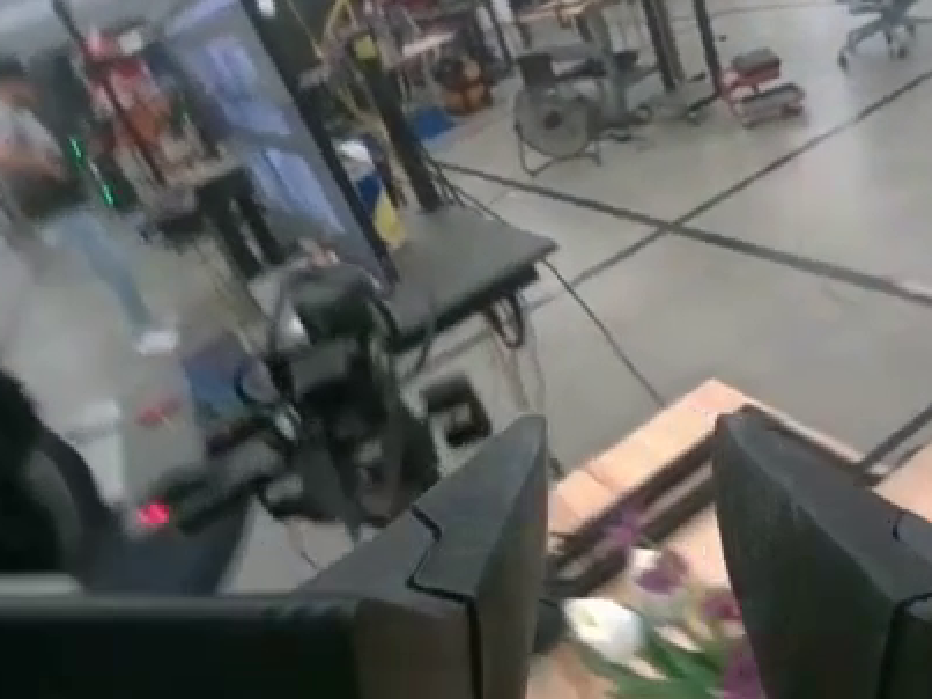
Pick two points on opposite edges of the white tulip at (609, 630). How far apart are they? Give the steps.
Actual size ~ 4.8 cm
Edges: (565, 608), (639, 645)
Apparent size = sqrt((639 - 565)**2 + (645 - 608)**2) = 83 px
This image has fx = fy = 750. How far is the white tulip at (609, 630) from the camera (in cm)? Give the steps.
Depth = focal length * actual size / apparent size = 750 * 4.8 / 83 = 43.4 cm
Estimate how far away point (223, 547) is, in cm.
160.0
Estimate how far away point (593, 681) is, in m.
0.700
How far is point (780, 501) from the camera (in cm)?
8.1
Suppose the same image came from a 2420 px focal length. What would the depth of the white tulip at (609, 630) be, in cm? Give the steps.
Depth = focal length * actual size / apparent size = 2420 * 4.8 / 83 = 140.0 cm
